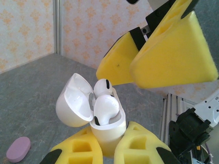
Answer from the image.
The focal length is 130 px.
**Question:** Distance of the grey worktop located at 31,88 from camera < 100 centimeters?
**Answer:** yep

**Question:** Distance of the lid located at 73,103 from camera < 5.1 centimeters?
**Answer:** nope

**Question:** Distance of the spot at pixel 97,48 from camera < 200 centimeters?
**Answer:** yep

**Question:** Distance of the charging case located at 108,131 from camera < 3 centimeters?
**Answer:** nope

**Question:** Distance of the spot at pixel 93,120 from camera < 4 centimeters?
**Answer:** nope

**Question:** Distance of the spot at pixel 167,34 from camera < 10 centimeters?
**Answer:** yep

